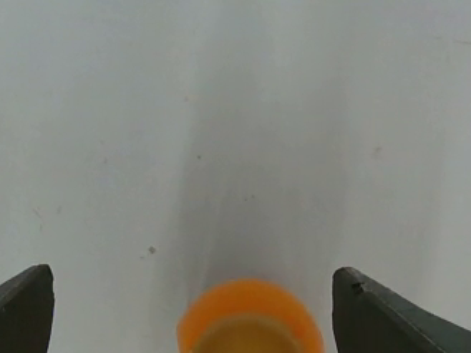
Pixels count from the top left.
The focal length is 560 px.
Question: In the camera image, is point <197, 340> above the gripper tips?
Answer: no

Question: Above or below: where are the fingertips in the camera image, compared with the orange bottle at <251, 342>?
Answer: above

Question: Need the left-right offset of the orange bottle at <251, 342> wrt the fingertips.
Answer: 2.0 cm to the right

